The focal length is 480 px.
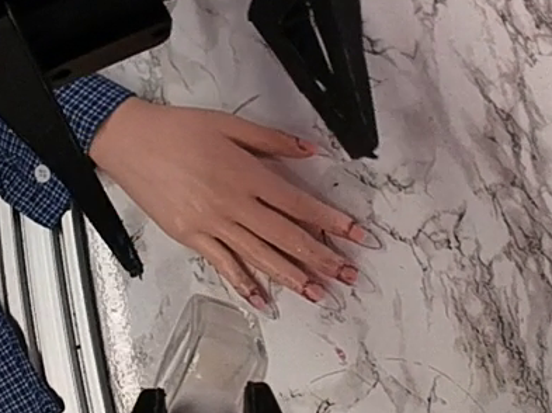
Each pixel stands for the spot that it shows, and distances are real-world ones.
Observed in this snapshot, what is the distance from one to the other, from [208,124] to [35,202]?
135mm

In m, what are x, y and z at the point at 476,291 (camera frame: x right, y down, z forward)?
(0.135, 0.057, 0.303)

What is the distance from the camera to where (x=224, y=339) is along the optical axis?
0.114 m

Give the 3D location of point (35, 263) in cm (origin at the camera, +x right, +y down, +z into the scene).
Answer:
(-16.2, 4.2, 30.1)

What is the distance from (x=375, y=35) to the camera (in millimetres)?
345

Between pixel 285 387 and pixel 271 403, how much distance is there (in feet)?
0.700

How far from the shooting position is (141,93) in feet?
1.080

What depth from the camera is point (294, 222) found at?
297 mm

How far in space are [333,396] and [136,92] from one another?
246 millimetres

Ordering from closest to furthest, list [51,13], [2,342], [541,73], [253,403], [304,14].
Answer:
[253,403] → [51,13] → [304,14] → [2,342] → [541,73]

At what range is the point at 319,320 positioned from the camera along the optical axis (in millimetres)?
297

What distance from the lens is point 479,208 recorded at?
0.316 metres

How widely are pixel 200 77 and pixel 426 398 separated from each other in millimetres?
266

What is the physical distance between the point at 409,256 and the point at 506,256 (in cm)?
7.2

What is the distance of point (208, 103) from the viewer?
32.8cm

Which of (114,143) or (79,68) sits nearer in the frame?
(79,68)

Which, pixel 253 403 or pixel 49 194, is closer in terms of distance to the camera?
pixel 253 403

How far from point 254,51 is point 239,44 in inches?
0.51

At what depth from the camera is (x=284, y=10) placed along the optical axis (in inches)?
6.56

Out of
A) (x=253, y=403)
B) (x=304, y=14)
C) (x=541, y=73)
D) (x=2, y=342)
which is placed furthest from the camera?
(x=541, y=73)

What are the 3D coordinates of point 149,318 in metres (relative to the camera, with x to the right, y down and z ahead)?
(-0.078, 0.071, 0.294)

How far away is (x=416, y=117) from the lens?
0.330 m

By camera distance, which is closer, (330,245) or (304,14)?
(304,14)
